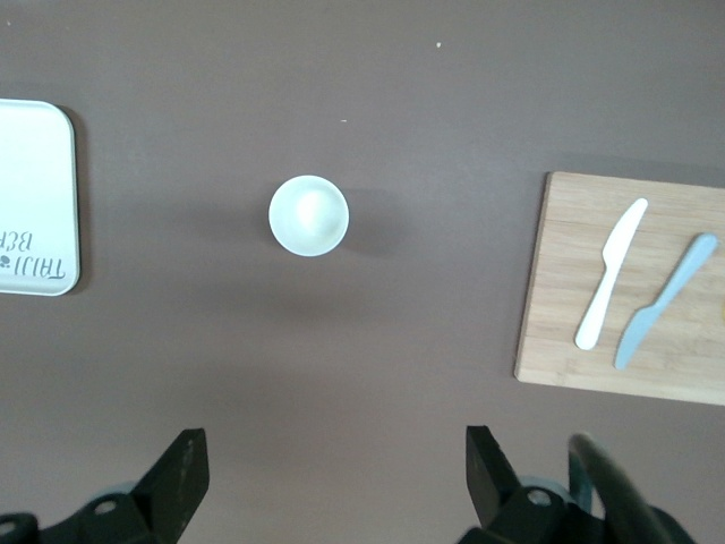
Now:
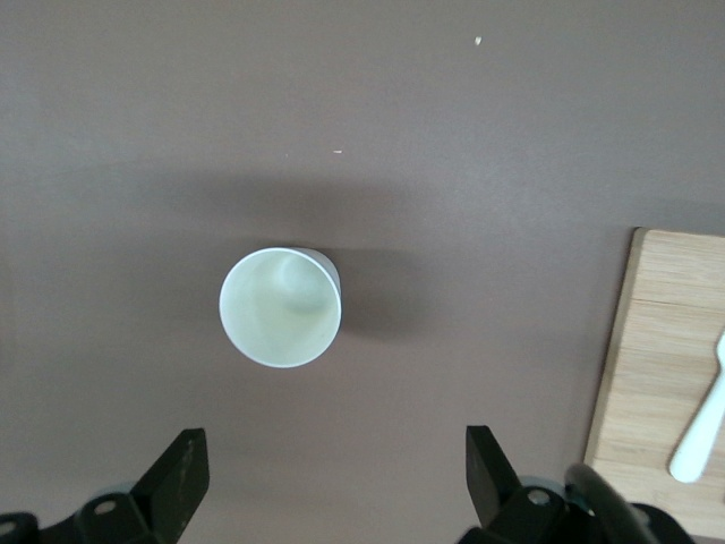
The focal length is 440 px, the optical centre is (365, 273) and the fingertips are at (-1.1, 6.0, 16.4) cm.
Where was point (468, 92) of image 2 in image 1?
[433, 79]
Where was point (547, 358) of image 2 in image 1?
[491, 264]
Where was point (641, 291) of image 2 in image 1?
[552, 214]
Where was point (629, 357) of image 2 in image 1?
[545, 261]
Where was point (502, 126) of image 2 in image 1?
[456, 103]
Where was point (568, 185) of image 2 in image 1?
[502, 143]
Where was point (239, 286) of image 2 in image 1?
[280, 202]
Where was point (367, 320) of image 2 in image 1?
[363, 239]
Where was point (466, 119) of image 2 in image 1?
[431, 98]
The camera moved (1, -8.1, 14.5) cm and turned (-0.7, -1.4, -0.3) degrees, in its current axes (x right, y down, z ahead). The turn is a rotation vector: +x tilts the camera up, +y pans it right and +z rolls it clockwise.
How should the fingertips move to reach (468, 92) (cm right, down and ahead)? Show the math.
Same point in image 1: (433, 79)
Lens distortion: small
With the camera's turn undone = (433, 79) rotated by (0.7, 1.4, 0.3) degrees = (445, 72)
Shift in x = 445 − 468 = -23 px
Pixels from centre = 445 − 365 = 80 px
Depth = (focal length × move right − pixels from centre × move ahead) ÷ shift = (440 × 1 − 80 × 14.5) ÷ (-23) = (440 − 1160) ÷ (-23) = -720 ÷ (-23) = 31.3 cm
Right of the camera = (x − centre x) × depth ÷ focal length = (468 − 365) × 31.3 ÷ 440 = 7.3 cm
Down from the camera = (y − centre y) × depth ÷ focal length = (92 − 273) × 31.3 ÷ 440 = -12.9 cm
Offset = (right, down, depth) − fingertips = (7.3, -12.9, 31.3) − (-1.1, 6.0, 16.4) = (8.4, -18.9, 14.9) cm
Between the fingers? no
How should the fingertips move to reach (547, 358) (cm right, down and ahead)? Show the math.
Same point in image 1: (491, 264)
Lens distortion: small
With the camera's turn undone = (491, 264) rotated by (0.7, 1.4, 0.3) degrees = (503, 259)
Shift in y = 259 − 358 = -99 px
Pixels from centre = 259 − 273 = -14 px
Depth = (focal length × move down − pixels from centre × move ahead) ÷ shift = (440 × (-8.1) − (-14) × 14.5) ÷ (-99) = (-3564 − (-203)) ÷ (-99) = -3361 ÷ (-99) = 33.9 cm
Right of the camera ≈ 14.2 cm
Down from the camera ≈ 6.6 cm
Offset = (right, down, depth) − fingertips = (14.2, 6.6, 33.9) − (-1.1, 6.0, 16.4) = (15.3, 0.6, 17.5) cm
Between the fingers? no
